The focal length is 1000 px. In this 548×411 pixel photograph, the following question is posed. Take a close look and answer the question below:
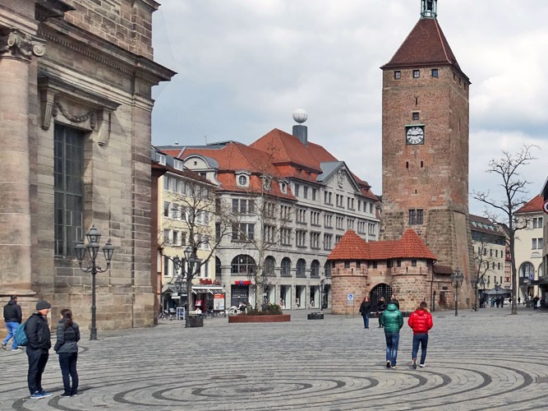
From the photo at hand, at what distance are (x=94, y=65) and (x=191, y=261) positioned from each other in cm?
2833

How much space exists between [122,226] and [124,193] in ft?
4.54

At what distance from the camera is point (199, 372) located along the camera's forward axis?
19799 millimetres

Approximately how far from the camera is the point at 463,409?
13.4 metres

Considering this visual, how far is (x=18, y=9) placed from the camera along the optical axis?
107 feet

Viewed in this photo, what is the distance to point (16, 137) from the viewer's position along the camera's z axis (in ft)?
106

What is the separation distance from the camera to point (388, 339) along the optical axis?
2026 centimetres

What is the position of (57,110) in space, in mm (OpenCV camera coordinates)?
(-8076, -3533, 37357)

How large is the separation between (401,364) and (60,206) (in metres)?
20.8

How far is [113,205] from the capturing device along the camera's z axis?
41.3 metres

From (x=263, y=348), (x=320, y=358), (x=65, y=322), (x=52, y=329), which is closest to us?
(x=65, y=322)

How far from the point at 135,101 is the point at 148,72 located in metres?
1.51

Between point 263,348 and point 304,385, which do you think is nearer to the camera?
point 304,385

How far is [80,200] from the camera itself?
39.8 meters

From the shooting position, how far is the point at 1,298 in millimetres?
31514

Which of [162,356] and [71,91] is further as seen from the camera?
[71,91]

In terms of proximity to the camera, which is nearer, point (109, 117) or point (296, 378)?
point (296, 378)

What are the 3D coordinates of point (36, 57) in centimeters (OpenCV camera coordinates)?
(-829, -515, 3501)

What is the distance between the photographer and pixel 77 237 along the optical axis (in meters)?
39.5

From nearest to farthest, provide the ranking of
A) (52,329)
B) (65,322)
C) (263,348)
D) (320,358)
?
(65,322) → (320,358) → (263,348) → (52,329)

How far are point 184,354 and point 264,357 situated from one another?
8.51ft

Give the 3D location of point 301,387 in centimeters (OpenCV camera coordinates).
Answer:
(45, 299, 1650)

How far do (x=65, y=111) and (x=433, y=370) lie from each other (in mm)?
22517
